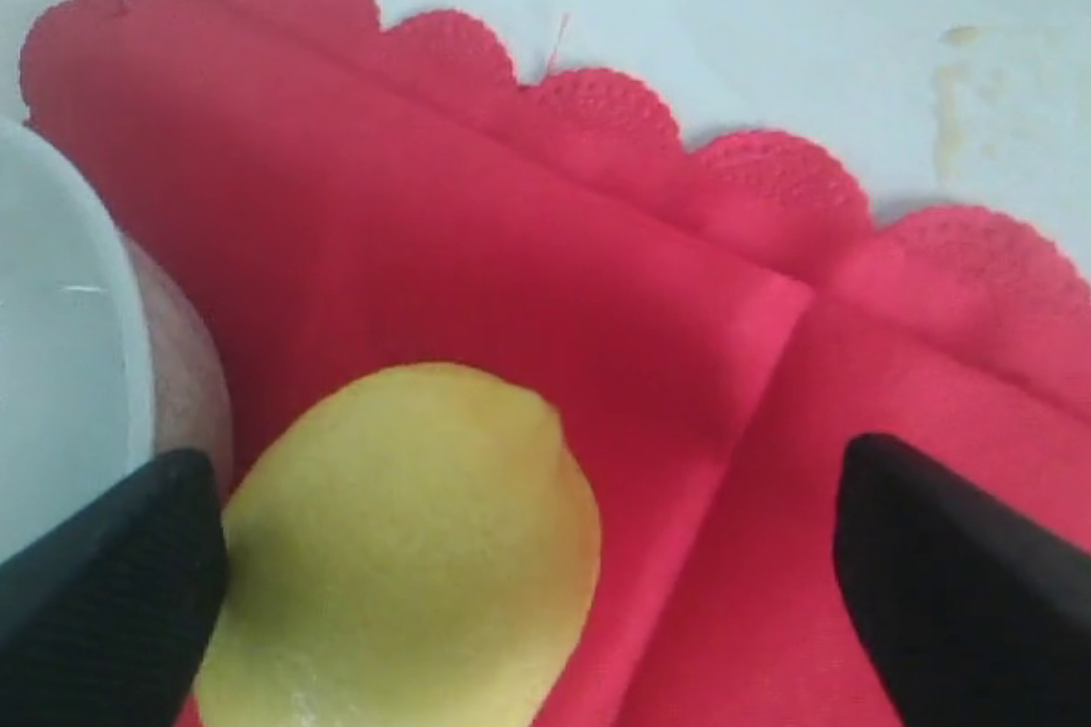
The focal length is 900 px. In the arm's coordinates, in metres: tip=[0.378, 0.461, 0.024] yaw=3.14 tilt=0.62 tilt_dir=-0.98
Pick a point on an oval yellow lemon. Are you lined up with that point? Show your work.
Oval yellow lemon: at (401, 559)
Going straight down, the gripper lands at: (533, 509)
Offset right in the image ≈ -0.013 m
Offset up in the image ≈ -0.005 m
Image right, in the arm's axes = (cos(yaw), sin(yaw)) = (cos(3.14), sin(3.14)) = (-1.000, 0.002)
Image up, in the arm's axes = (-sin(yaw), cos(yaw)) = (-0.002, -1.000)
Move = offset right · image right + offset up · image up = -0.013 · (-1.000, 0.002) + (-0.005) · (-0.002, -1.000) = (0.013, 0.005) m
Goal = tip + move = (0.378, 0.461) + (0.013, 0.005) = (0.391, 0.466) m
Length of the move = √(0.013² + 0.005²) = 0.014 m
Lined up (within 0.02 m)? 0.014 < 0.02, so yes
